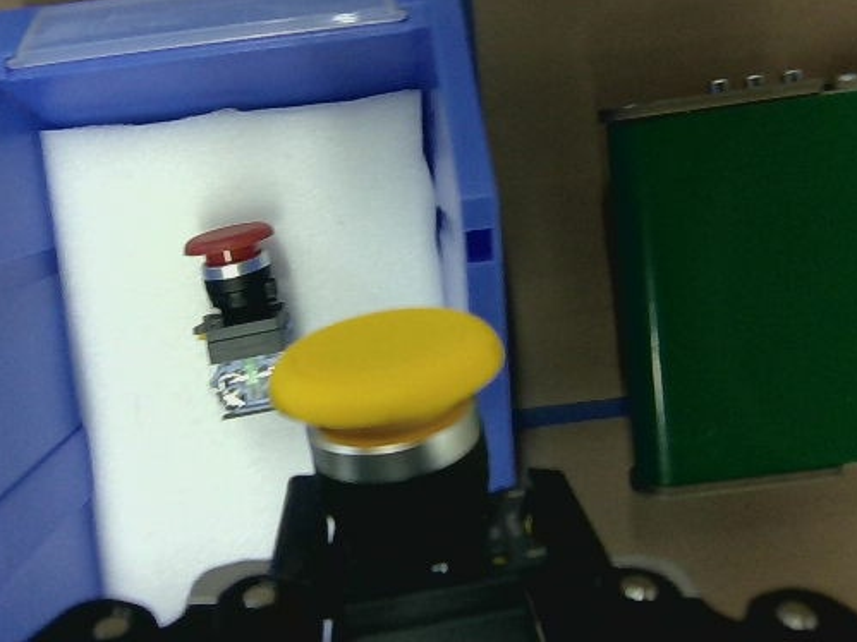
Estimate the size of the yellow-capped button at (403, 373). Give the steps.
Physical size ≈ 4.3 cm
Opposite edges: (271, 394), (502, 359)
Apparent size = √((502 − 271)² + (394 − 359)²) = 234 px
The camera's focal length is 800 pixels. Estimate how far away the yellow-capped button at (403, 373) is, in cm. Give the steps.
Depth = focal length × physical size / apparent size = 800 × 4.3 / 234 = 14.7 cm
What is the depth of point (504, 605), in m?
0.124
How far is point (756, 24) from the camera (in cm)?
37.3
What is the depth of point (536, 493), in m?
0.144
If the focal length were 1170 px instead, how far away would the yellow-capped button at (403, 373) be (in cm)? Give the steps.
Depth = focal length × physical size / apparent size = 1170 × 4.3 / 234 = 21.5 cm
